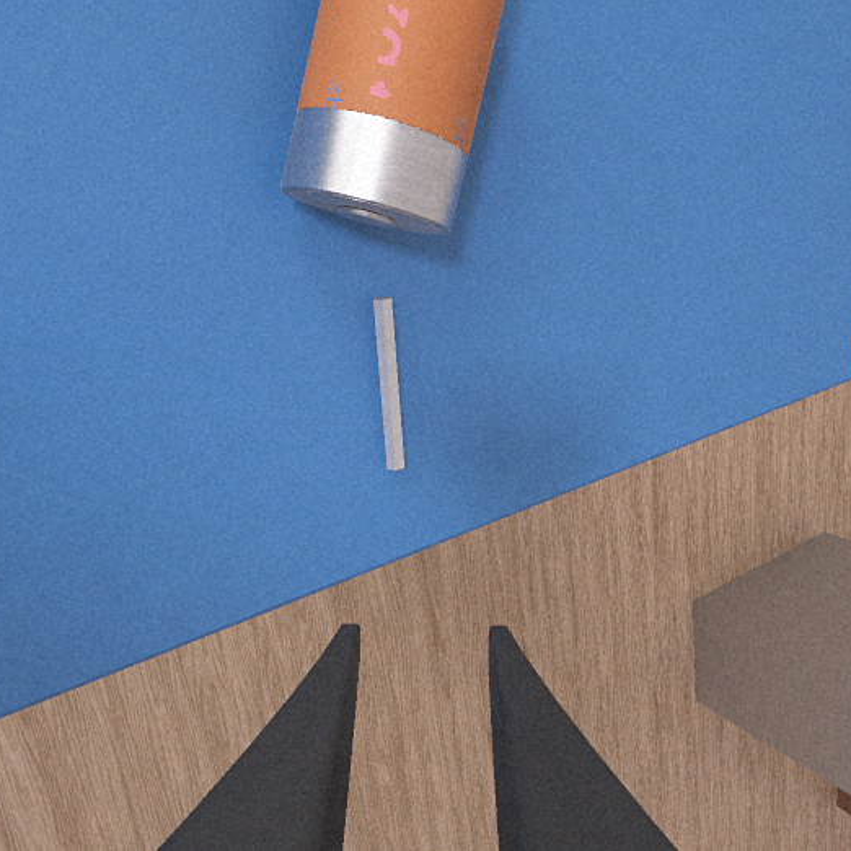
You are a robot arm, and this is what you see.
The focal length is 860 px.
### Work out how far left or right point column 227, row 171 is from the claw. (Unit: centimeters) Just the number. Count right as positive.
-3.8

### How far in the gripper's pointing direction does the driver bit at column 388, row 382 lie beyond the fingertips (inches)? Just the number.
3.0

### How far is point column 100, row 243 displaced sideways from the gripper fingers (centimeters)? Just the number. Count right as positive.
-5.9

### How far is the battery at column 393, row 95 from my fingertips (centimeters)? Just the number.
8.9

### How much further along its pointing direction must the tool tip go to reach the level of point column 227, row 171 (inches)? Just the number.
2.8

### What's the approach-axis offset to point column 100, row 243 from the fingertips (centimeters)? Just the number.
5.6

